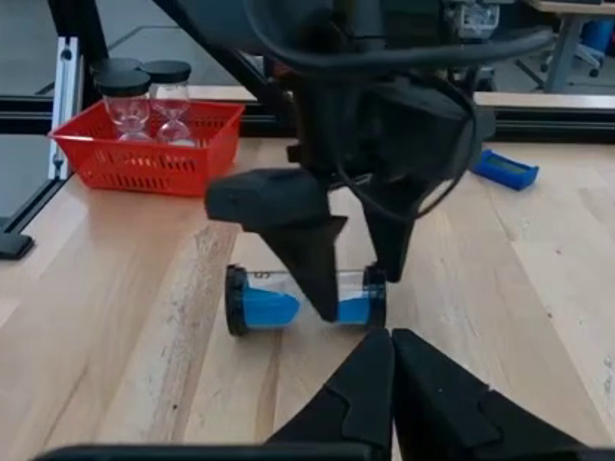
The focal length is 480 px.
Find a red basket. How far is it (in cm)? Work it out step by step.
Location: (151, 167)
Endpoints: (61, 147), (235, 149)
Size in pixels = sqrt((235 - 61)**2 + (149 - 147)**2) = 174 px
Actual size ~ 15.8 cm
Depth = focal length * actual size / size in pixels = 480 * 15.8 / 174 = 43.6 cm
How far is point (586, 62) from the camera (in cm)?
350.3
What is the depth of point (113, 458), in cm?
3.5
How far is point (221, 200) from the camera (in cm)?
23.4
